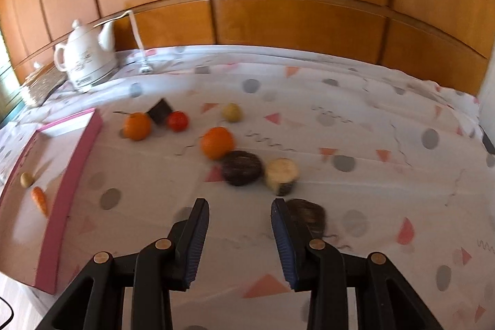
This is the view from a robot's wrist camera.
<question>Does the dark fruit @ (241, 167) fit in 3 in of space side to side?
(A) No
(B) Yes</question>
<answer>B</answer>
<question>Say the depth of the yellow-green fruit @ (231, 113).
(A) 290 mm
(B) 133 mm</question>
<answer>A</answer>
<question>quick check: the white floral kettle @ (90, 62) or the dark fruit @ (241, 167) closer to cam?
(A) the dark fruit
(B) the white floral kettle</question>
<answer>A</answer>
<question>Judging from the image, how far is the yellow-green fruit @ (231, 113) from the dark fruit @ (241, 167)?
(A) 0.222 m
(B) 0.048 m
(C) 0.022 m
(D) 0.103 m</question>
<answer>D</answer>
